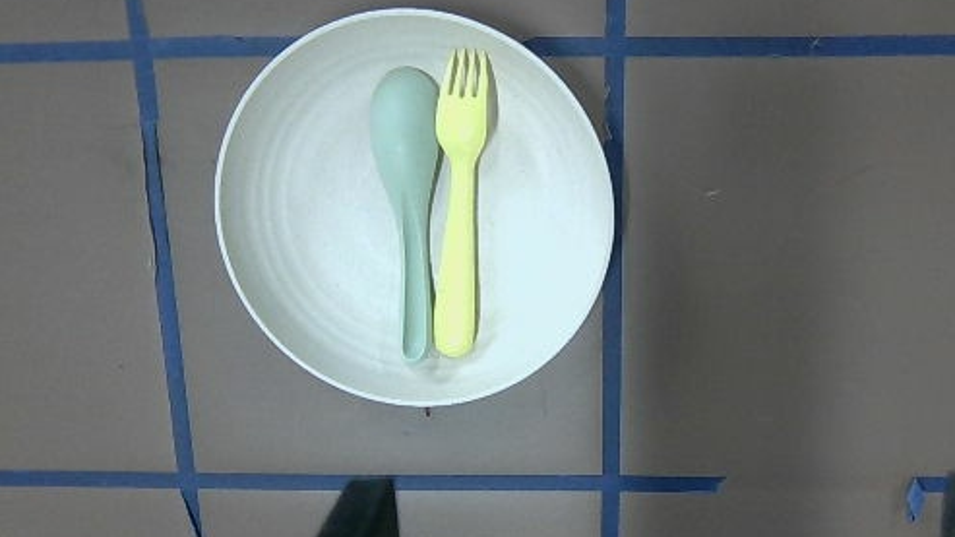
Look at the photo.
The left/right gap between the gripper fingers and the pale-yellow fork measures 9.3 cm to the left.
To be level with the pale-yellow fork, the gripper must still advance 30.7 cm.
Aligning the fingers with the pale-yellow fork, as seen in the wrist camera, takes a vertical move of 1.3 cm up.
